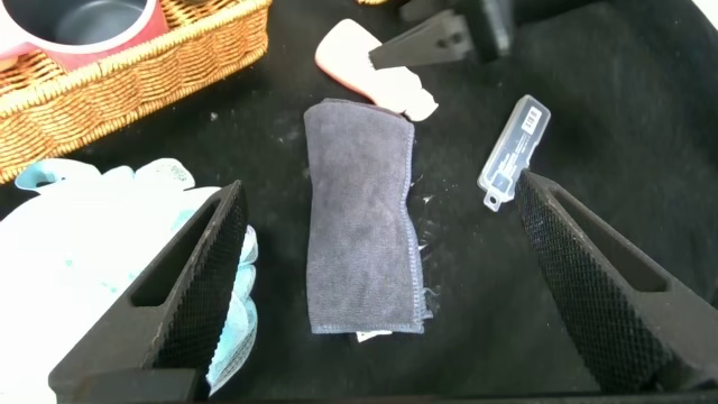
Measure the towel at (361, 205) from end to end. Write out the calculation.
Physical size ~ 17.5 cm
Edges: (354, 102), (371, 333)
Size in the image = sqrt((371 - 354)**2 + (333 - 102)**2) = 232 px
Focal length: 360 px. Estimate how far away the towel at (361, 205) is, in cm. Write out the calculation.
Distance = focal length * physical size / size in the image = 360 * 17.5 / 232 = 27.2 cm
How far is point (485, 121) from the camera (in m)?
0.370
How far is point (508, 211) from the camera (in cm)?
34.3
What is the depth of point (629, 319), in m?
0.070
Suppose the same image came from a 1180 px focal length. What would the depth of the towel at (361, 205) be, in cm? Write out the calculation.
Distance = focal length * physical size / size in the image = 1180 * 17.5 / 232 = 89.0 cm
